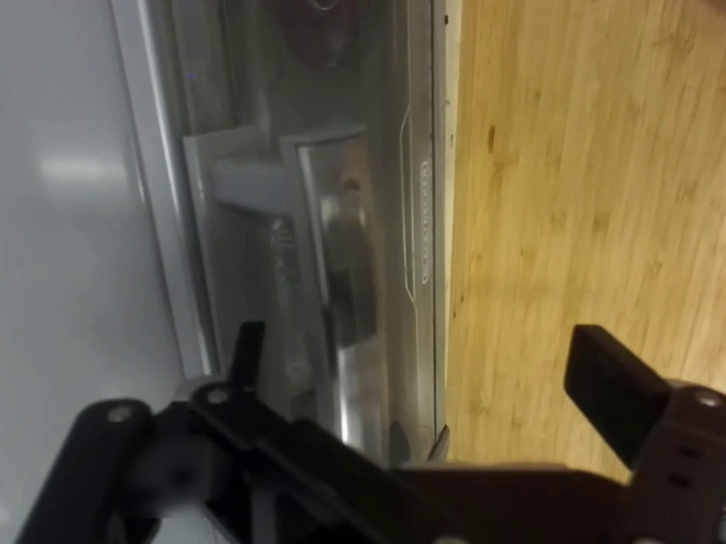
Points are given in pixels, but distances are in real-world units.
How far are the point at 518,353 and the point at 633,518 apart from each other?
34.8cm

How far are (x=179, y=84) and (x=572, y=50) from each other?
0.266m

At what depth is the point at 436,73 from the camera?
28.9 cm

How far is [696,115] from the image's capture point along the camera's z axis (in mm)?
328

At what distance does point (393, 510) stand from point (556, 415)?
0.378 metres

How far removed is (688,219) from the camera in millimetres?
347

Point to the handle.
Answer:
(318, 220)

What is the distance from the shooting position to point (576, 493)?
0.304ft

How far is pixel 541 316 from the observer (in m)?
0.399

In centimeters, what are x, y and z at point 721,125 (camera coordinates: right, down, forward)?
(19.7, -8.1, 32.6)

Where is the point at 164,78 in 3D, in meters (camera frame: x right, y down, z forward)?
(-0.054, -0.053, 0.147)

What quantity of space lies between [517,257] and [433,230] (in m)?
0.098

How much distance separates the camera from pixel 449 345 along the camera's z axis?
1.415ft

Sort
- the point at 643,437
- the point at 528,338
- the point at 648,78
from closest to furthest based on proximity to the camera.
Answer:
the point at 643,437 < the point at 648,78 < the point at 528,338

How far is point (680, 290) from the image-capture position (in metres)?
0.361

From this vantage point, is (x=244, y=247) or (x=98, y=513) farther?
(x=244, y=247)

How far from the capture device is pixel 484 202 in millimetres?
385

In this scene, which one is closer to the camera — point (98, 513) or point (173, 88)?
point (98, 513)
